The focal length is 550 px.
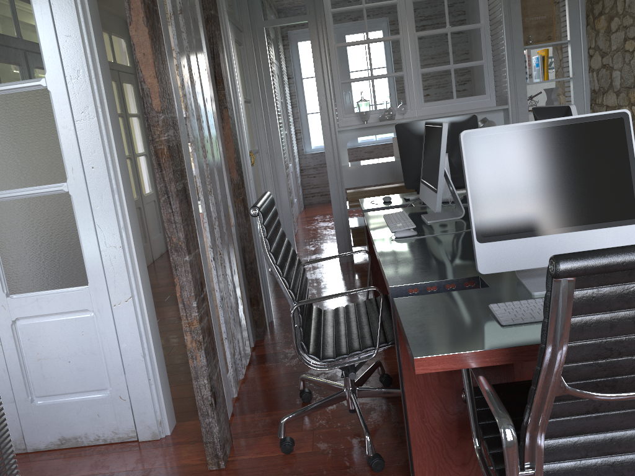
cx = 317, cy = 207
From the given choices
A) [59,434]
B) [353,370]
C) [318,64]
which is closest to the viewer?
[353,370]

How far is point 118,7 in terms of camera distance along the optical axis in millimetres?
5712

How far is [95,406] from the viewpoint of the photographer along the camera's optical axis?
2436 mm

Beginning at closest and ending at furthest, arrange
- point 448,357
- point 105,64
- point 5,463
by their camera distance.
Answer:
point 5,463
point 448,357
point 105,64

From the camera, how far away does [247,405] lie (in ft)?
8.69

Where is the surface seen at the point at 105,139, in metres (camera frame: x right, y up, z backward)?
(-0.87, 0.28, -2.25)

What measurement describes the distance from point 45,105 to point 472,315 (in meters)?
1.85

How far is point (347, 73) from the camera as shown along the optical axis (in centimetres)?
507

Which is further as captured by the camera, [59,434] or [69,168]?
[59,434]

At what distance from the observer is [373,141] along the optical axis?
868 cm

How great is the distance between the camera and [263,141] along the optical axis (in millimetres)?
4690

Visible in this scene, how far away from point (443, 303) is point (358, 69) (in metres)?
3.81

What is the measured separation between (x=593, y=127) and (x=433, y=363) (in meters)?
0.84

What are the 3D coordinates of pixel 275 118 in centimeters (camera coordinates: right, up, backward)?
(-37, 78, -480)

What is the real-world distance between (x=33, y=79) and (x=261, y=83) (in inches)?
104

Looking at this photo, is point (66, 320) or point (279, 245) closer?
point (279, 245)

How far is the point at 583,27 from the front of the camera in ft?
15.1

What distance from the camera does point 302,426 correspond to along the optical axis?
240 cm

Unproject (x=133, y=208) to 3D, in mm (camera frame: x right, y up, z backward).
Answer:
(-798, -5, -2384)

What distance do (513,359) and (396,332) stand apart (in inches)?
23.5

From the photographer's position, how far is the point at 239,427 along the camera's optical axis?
8.06 ft

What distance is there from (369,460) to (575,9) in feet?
13.6
